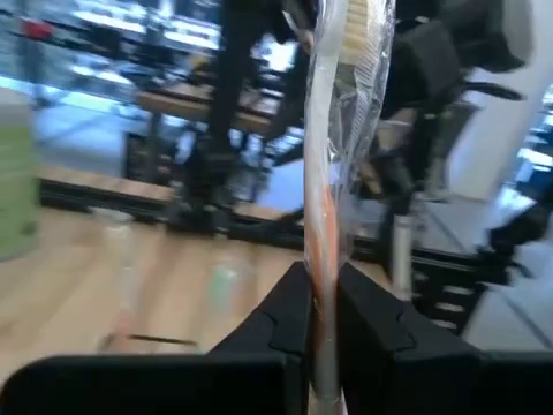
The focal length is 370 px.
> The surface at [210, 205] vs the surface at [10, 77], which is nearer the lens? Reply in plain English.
The surface at [210, 205] is nearer.
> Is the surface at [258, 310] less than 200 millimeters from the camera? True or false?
True.
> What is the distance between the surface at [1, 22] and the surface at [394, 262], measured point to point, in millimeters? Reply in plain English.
Close to 4988 millimeters.
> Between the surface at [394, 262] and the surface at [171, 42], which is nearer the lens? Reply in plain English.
The surface at [394, 262].
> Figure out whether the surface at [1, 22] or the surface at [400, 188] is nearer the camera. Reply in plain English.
The surface at [400, 188] is closer.
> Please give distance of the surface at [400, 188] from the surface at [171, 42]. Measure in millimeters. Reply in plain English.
Just about 4137 millimeters.
